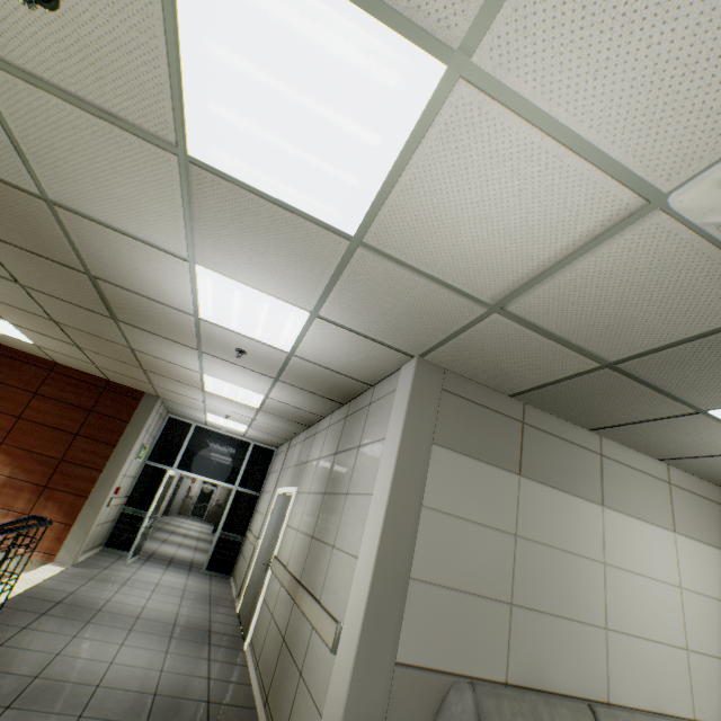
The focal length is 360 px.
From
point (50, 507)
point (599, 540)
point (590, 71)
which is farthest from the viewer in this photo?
point (50, 507)

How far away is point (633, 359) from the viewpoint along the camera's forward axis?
8.06ft

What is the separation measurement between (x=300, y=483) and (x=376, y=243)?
4.66 m

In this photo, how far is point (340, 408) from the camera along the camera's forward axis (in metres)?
5.18

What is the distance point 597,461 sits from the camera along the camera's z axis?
11.9ft

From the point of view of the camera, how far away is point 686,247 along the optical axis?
1627 millimetres

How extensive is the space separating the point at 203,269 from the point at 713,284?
316cm

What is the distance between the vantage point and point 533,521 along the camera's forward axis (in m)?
3.13

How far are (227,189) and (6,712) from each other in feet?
13.3

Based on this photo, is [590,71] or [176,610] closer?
[590,71]

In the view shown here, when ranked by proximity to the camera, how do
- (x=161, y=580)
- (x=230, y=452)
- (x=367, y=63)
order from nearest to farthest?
(x=367, y=63)
(x=161, y=580)
(x=230, y=452)

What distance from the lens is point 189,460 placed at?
9359 millimetres

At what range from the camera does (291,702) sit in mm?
2973

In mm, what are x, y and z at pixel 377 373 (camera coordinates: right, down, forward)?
(181, 135, 3746)

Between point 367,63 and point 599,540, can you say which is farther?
point 599,540

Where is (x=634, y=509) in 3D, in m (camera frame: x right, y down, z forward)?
(2.74, 1.49, 3.60)

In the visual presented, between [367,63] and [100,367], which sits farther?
[100,367]

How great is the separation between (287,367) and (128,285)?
1767mm

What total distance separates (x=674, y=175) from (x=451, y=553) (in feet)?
8.67

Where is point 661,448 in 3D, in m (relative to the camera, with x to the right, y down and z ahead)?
(3.04, 0.89, 3.64)

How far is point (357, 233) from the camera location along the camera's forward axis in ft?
6.82

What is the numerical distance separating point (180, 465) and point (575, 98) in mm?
10283

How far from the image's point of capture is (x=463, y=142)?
1.46 metres
